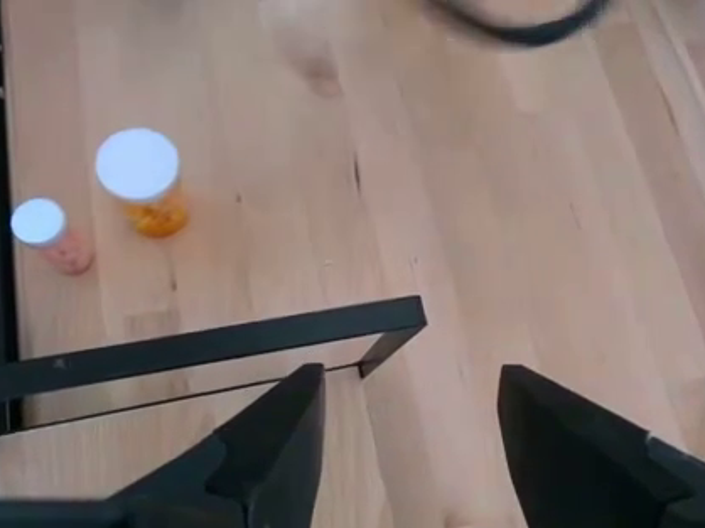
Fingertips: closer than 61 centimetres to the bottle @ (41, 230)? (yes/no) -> yes
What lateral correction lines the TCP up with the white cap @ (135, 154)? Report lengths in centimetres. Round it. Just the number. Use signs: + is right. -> -14
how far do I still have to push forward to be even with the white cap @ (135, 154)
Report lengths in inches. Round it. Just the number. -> 9
